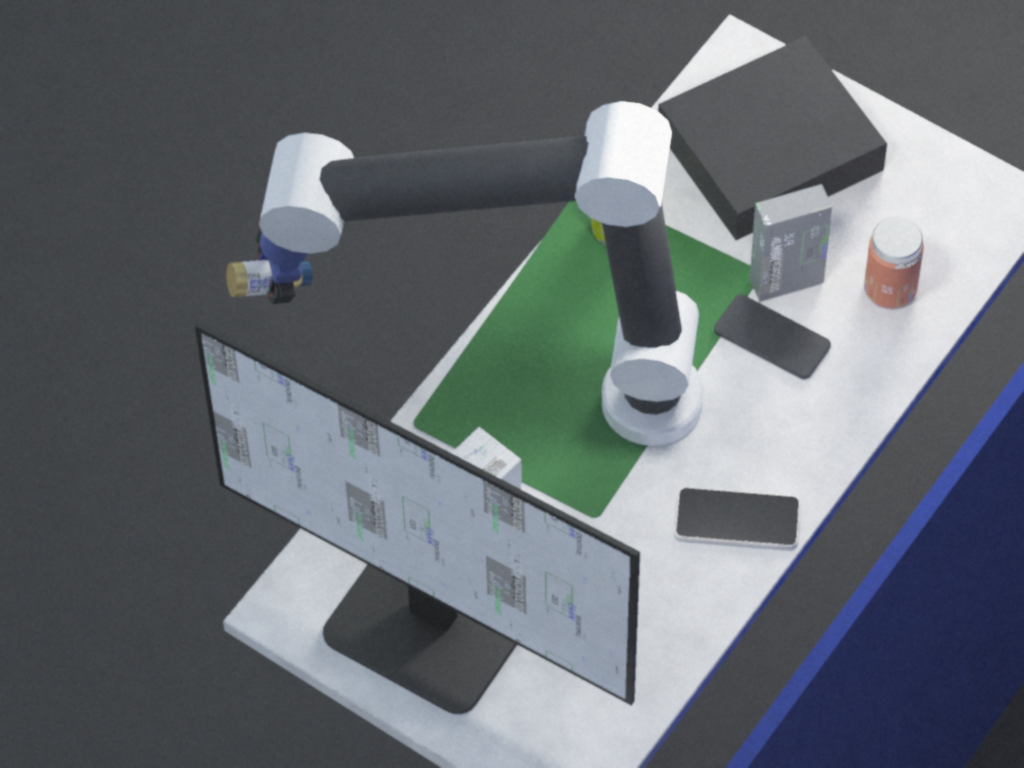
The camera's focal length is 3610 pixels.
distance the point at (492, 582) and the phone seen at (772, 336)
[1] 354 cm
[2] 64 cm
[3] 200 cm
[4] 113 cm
[2]
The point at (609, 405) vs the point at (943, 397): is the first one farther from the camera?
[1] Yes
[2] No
[2]
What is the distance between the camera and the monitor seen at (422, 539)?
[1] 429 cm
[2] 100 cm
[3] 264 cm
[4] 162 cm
[1]
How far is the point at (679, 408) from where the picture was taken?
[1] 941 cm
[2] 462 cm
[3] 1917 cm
[2]
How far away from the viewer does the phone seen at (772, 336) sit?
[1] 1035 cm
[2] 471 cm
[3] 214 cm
[2]
